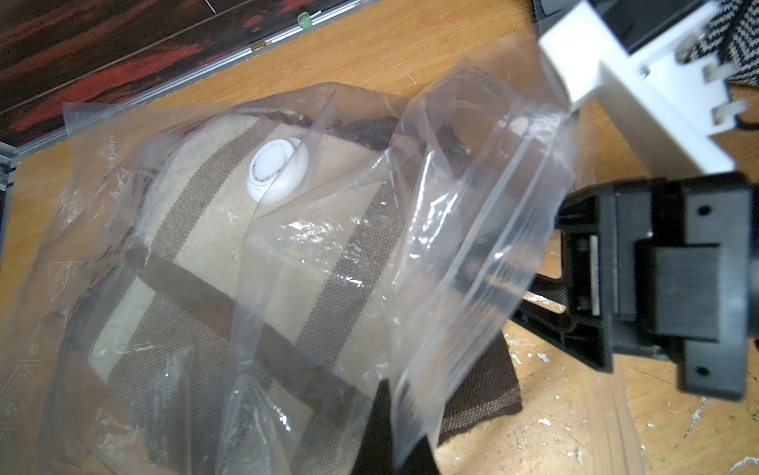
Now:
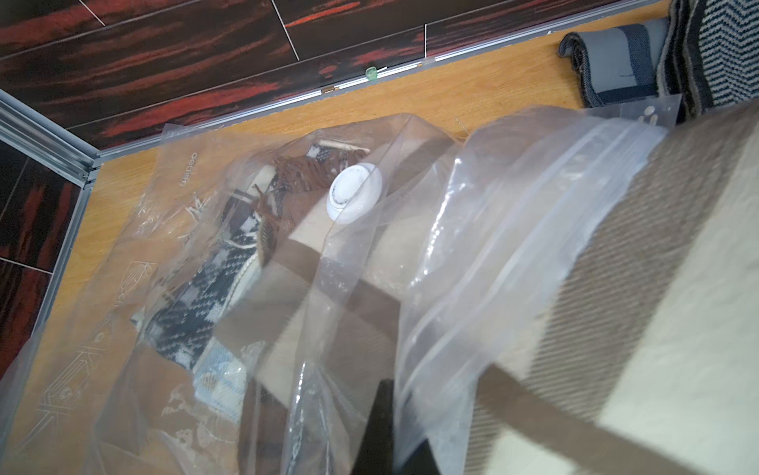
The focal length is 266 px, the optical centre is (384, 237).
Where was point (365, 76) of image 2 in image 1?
[298, 25]
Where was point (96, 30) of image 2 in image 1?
out of view
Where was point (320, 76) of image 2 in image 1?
[246, 31]
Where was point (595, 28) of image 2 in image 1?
out of view
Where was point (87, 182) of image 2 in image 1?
[8, 185]
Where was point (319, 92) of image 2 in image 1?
[249, 49]
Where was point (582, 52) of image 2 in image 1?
out of view
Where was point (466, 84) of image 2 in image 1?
[408, 20]
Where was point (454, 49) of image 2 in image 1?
out of view
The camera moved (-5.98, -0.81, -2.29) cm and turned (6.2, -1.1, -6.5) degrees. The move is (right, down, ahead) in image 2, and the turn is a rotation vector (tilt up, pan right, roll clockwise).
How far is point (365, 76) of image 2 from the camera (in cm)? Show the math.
Match in image 1: (298, 25)
Lens distortion: small, but non-square pixels can throw off triangulation
Estimated depth ≈ 47.0 cm
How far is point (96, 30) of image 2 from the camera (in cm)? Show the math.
Match in image 1: out of view, so can't triangulate
Estimated depth ≈ 35.3 cm
